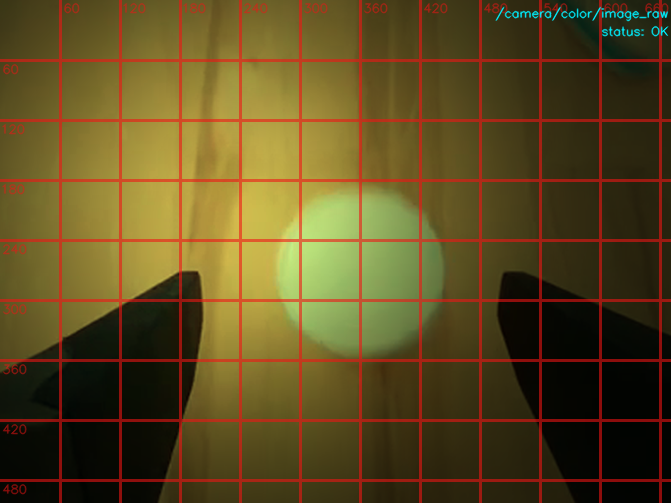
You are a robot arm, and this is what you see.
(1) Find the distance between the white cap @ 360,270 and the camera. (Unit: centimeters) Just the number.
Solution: 8.4
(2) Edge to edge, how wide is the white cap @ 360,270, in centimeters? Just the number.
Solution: 2.5
